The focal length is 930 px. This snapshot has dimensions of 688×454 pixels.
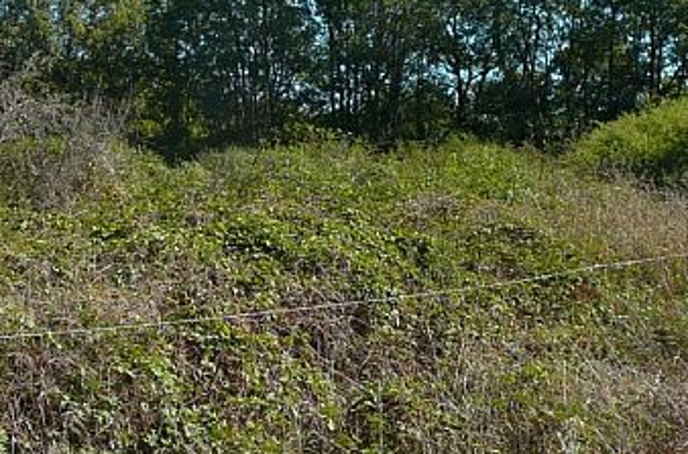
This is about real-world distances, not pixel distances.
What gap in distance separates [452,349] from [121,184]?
5898 millimetres

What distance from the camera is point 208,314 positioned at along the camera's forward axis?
215 inches

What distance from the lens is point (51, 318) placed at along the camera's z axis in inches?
187

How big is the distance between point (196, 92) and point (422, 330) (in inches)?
1091

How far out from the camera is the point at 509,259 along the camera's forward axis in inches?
292

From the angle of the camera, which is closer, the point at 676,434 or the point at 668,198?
the point at 676,434

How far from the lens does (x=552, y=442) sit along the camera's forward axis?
188 inches

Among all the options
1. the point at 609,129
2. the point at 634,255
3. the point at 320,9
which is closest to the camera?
the point at 634,255

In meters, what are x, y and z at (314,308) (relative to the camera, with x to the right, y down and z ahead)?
(-0.19, 0.49, 5.66)

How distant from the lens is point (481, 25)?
30.1 m

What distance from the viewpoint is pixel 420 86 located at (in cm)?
3104

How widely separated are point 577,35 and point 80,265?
84.9ft

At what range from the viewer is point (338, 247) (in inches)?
264

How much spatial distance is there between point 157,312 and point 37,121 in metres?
7.15

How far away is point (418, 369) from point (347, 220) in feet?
7.67

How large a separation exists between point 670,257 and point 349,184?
3.52 metres

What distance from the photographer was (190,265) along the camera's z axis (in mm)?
6042

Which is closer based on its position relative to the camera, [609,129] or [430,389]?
[430,389]

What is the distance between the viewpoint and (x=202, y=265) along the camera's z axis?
19.9 feet

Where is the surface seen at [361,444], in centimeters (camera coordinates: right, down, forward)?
(7, 110, 487)

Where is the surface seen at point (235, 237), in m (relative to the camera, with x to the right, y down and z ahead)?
(-0.79, 0.07, 6.69)

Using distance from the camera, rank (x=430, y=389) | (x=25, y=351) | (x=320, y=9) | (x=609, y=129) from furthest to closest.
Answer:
1. (x=320, y=9)
2. (x=609, y=129)
3. (x=430, y=389)
4. (x=25, y=351)
